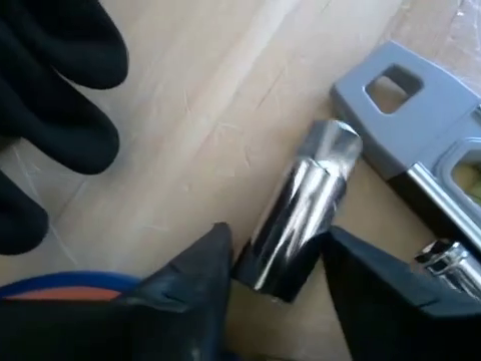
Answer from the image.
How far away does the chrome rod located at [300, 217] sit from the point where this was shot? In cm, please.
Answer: 9.5 centimetres
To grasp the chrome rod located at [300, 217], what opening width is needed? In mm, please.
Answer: 18 millimetres
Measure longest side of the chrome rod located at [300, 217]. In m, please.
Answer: 0.059 metres
